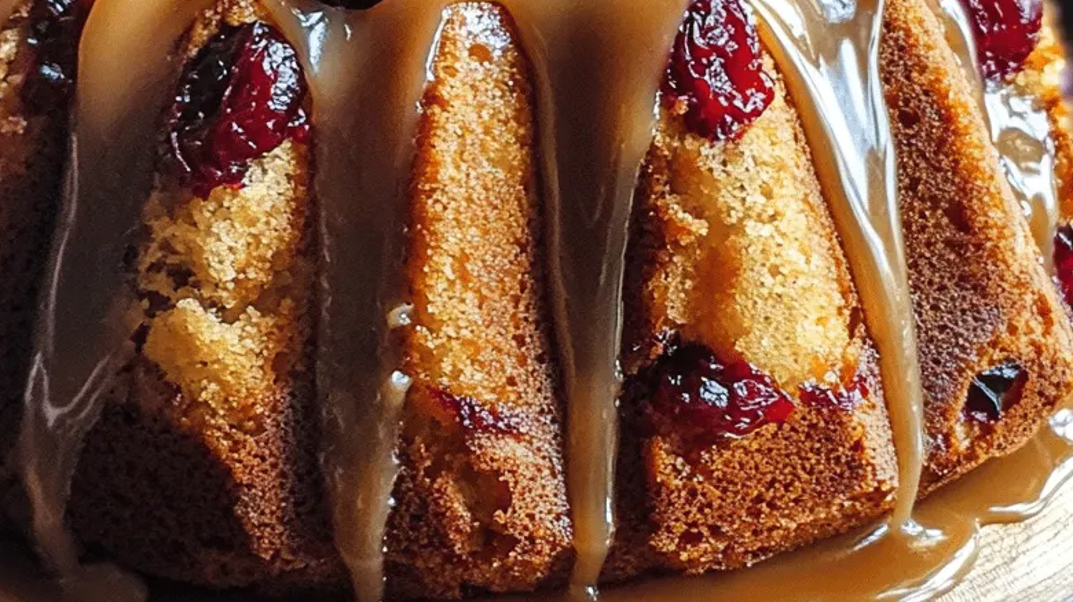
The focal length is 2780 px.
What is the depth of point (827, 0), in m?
0.320
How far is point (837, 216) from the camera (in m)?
0.322
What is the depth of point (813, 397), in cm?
32.1
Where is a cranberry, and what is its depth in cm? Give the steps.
Position in the image: (237, 105)
Edge pixels: (193, 191), (275, 32)
Apparent size = √((275 − 193)² + (191 − 32)²) = 179 px
True size ≈ 2.0 cm
Depth = focal length × true size ÷ apparent size = 2780 × 2.0 ÷ 179 = 31.1 cm
